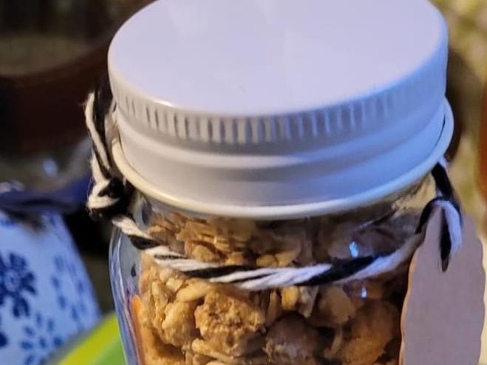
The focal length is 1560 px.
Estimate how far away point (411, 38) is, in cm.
25.0
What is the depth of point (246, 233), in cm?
25.4
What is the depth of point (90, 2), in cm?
43.7
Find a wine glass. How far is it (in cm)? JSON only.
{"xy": [22, 27], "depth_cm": 44.8}
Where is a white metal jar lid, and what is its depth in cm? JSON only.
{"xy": [279, 92], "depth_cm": 24.0}
